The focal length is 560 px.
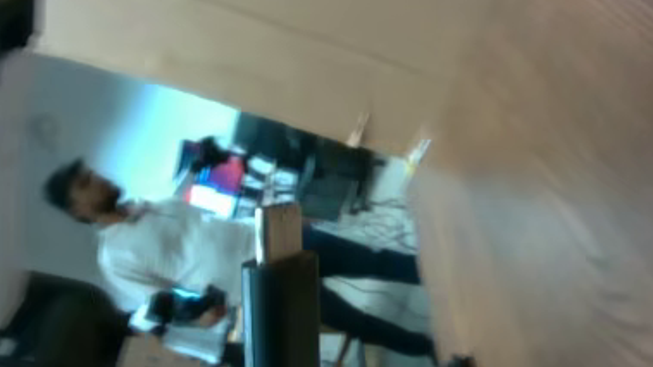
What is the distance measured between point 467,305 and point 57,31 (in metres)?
0.729

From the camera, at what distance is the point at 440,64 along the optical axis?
900 millimetres

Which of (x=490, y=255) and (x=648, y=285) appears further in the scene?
(x=490, y=255)

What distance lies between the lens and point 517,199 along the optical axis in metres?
0.595

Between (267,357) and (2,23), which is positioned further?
(2,23)

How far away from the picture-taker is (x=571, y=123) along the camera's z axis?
54.4 cm

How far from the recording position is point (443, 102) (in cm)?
88.8

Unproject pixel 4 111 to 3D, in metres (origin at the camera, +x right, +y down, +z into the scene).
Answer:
(-0.162, -0.036, 0.278)

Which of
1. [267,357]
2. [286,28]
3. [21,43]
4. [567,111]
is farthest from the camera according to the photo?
[286,28]

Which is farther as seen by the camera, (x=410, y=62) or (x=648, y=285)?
(x=410, y=62)

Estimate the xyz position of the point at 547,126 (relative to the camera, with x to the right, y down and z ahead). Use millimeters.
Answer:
(224, -57, 582)

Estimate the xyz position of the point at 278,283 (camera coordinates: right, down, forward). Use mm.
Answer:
(-8, 16, 87)

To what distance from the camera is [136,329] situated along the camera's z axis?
0.402m

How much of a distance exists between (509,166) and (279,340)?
0.588m

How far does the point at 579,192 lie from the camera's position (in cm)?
50.1

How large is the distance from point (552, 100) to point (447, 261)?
0.237 metres

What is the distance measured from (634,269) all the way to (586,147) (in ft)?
0.443

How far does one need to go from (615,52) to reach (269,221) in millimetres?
509

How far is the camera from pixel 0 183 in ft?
0.977

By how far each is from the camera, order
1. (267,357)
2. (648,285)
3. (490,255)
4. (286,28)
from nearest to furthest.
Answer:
1. (267,357)
2. (648,285)
3. (490,255)
4. (286,28)

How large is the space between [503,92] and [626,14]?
19.4 cm

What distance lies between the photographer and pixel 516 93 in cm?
66.7

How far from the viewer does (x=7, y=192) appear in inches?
11.99
